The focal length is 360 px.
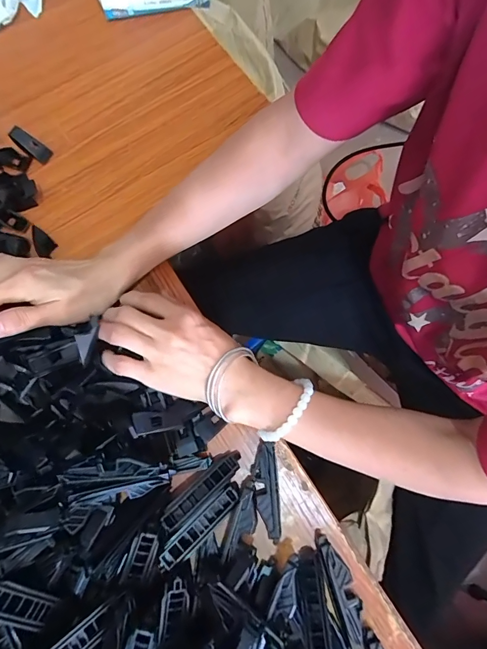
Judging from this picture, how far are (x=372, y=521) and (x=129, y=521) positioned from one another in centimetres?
32.0

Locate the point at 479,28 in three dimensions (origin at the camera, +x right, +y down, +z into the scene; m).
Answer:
(0.132, -0.166, 0.203)

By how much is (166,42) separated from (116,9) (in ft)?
0.23

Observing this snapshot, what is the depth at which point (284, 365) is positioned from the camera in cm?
67.6

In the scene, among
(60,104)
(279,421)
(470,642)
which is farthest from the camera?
(470,642)

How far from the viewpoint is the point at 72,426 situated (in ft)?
1.02

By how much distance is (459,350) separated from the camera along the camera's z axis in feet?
0.92

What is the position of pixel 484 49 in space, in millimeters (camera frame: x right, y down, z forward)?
(136, -156, 205)

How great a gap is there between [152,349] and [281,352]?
40.1 centimetres

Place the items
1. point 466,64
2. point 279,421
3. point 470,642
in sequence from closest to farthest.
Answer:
point 466,64 < point 279,421 < point 470,642

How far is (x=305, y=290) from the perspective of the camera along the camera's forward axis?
0.48 meters

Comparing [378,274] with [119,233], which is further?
[378,274]

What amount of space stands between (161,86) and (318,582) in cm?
52.8

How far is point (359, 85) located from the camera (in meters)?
0.26

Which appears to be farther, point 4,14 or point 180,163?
point 4,14

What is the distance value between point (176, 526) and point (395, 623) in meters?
0.19

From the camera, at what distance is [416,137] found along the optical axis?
0.30 m

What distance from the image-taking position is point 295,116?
312 millimetres

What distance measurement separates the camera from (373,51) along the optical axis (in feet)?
0.78

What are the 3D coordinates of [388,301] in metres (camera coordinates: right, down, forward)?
(0.174, -0.027, 0.433)

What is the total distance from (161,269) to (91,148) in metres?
0.18

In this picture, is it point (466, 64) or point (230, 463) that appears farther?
point (230, 463)

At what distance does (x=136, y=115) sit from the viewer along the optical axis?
420mm
